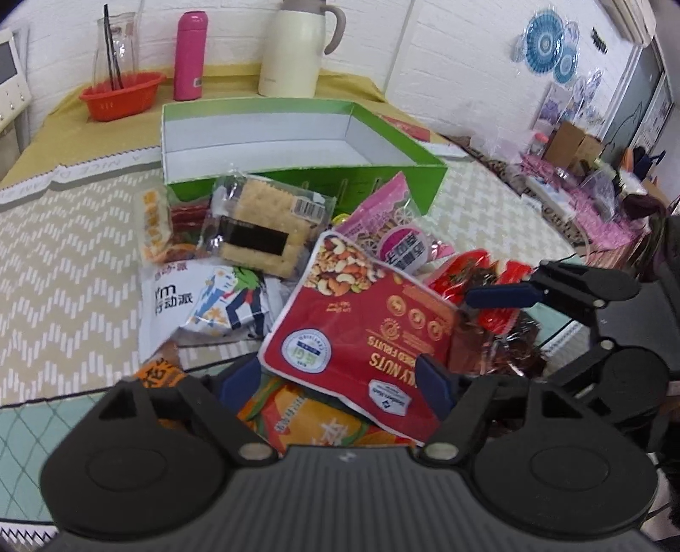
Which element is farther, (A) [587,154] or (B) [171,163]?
(A) [587,154]

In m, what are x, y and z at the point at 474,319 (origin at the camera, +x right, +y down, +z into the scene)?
(0.096, 0.029, 0.232)

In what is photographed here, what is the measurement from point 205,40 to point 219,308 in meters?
0.600

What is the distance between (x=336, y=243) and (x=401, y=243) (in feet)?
0.201

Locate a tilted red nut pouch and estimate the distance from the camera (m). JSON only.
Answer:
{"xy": [361, 323], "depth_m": 0.189}

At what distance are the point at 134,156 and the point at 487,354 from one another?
1.496 ft

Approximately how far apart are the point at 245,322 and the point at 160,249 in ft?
0.277

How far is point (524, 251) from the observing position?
14.81 inches

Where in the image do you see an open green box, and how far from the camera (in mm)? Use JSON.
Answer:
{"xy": [298, 140], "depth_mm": 424}

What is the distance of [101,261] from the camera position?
205mm

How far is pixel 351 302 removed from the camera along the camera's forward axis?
0.192 m

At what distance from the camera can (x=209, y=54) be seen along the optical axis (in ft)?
1.698

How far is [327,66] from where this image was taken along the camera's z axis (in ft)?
2.198

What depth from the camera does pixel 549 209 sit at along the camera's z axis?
29.45 inches

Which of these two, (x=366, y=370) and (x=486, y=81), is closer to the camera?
(x=366, y=370)

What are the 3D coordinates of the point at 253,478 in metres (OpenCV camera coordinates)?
(-0.018, 0.037, 0.050)

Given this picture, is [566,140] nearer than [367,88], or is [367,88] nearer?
[367,88]

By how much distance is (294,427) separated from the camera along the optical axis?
14.9 centimetres

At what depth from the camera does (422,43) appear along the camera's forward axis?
2.304 ft
